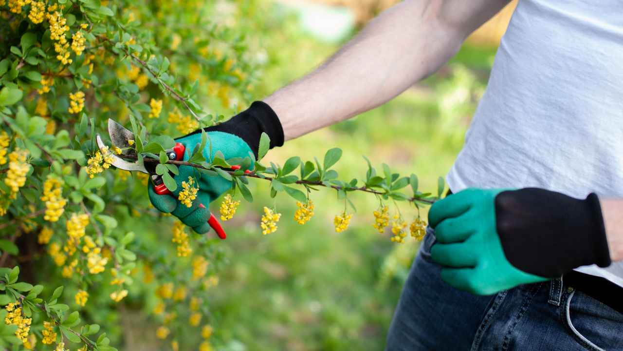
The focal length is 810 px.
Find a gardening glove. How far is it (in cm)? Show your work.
Location: (514, 237)
Endpoints: (432, 245), (604, 231)
Size in the image = sqrt((604 - 432)**2 + (245 - 231)**2) = 173 px
Physical size ~ 16.0 cm
Depth = focal length * physical size / size in the image = 810 * 16.0 / 173 = 74.9 cm
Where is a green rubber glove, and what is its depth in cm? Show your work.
Location: (472, 243)
Endpoints: (448, 196), (497, 291)
Size in the image = sqrt((497 - 448)**2 + (291 - 196)**2) = 107 px
Physical size ~ 10.1 cm
Depth = focal length * physical size / size in the image = 810 * 10.1 / 107 = 76.5 cm
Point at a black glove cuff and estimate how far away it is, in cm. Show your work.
Location: (550, 230)
Endpoints: (496, 218), (607, 245)
Size in the image = sqrt((607 - 496)**2 + (245 - 218)**2) = 114 px
Physical size ~ 10.5 cm
Depth = focal length * physical size / size in the image = 810 * 10.5 / 114 = 74.6 cm
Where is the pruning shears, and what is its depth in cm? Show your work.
Location: (149, 167)
Endpoints: (97, 135), (226, 236)
Size in the image = sqrt((226 - 97)**2 + (236 - 135)**2) = 164 px
Physical size ~ 16.3 cm
Depth = focal length * physical size / size in the image = 810 * 16.3 / 164 = 80.5 cm
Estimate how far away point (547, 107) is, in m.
0.854
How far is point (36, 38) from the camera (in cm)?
83.7
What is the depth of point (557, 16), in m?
0.851
